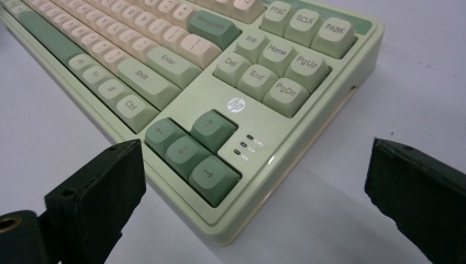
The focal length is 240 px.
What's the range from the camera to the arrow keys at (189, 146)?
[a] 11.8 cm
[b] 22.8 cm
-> a
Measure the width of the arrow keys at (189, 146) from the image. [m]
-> 0.017 m
